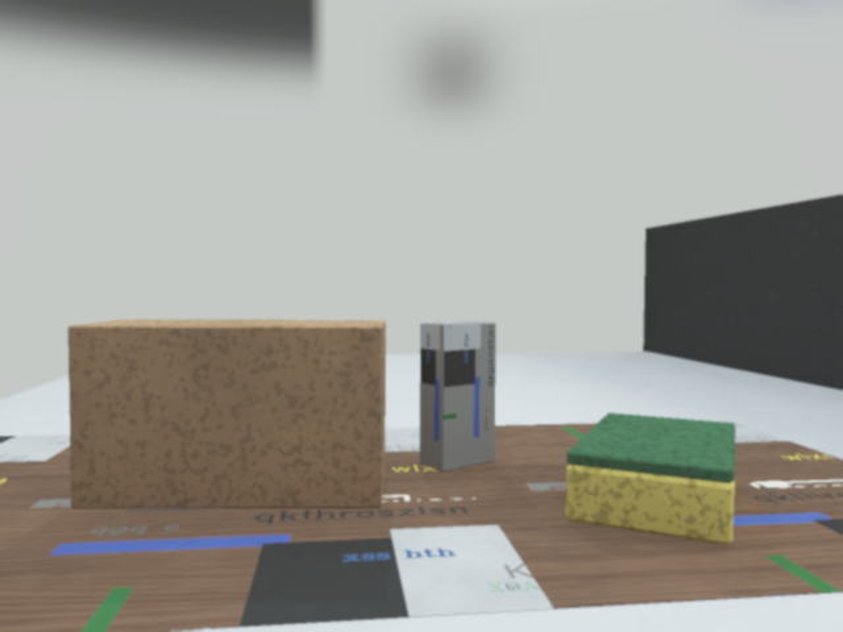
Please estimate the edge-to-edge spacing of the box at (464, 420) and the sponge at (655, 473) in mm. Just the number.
62
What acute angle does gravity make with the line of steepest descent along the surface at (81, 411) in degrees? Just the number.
0
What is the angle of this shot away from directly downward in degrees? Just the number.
87
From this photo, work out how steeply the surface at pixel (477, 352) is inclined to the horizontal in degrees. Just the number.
90
